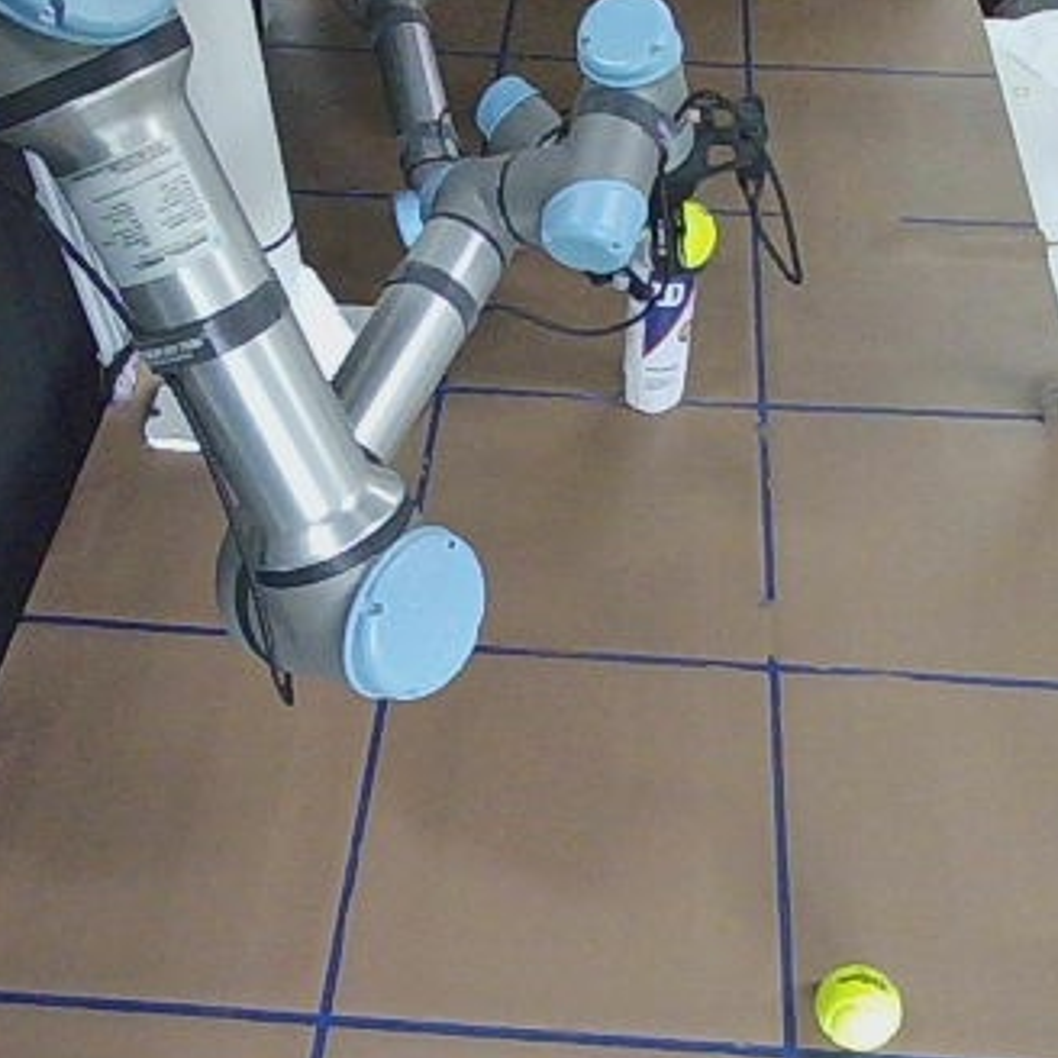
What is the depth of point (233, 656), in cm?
124.8
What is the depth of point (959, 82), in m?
1.904
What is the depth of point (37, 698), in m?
1.210
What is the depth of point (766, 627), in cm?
126.6
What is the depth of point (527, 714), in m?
1.200
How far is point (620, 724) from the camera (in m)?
1.193
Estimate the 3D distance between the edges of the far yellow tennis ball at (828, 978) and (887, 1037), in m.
0.068
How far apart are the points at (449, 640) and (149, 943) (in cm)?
46.4
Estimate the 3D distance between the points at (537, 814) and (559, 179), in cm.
55.6
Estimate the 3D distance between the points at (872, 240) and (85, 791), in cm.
126.2
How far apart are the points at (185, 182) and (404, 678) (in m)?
0.318
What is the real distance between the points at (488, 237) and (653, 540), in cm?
44.3
